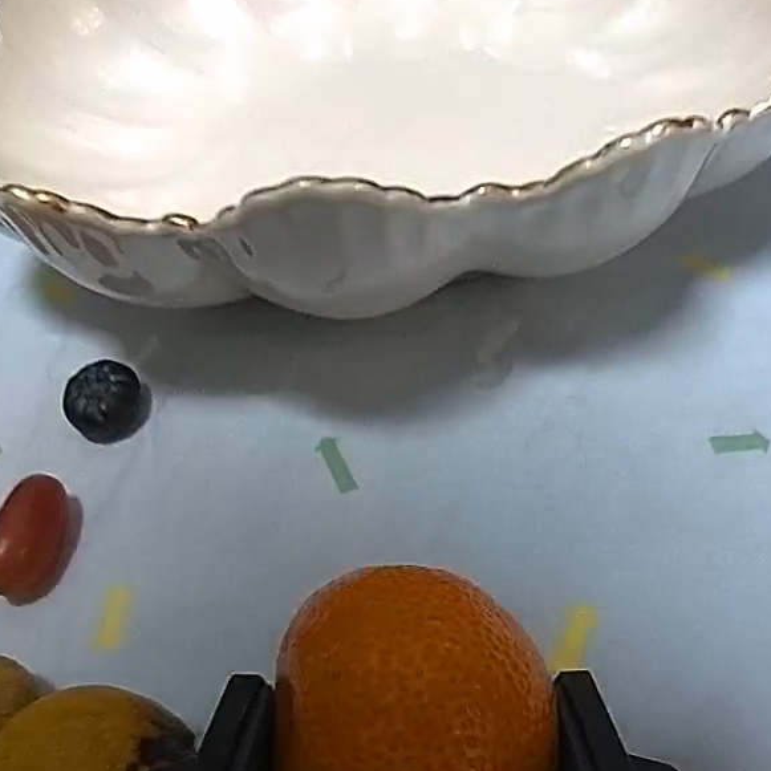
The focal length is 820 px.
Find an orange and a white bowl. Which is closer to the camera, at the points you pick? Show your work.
Orange: at (413, 737), depth ≈ 9.3 cm
White bowl: at (362, 84), depth ≈ 26.8 cm
Compare the depths: 9.3 < 26.8
Answer: orange
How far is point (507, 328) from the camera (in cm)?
19.9
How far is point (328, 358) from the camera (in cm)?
20.2
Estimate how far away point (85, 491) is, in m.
0.189
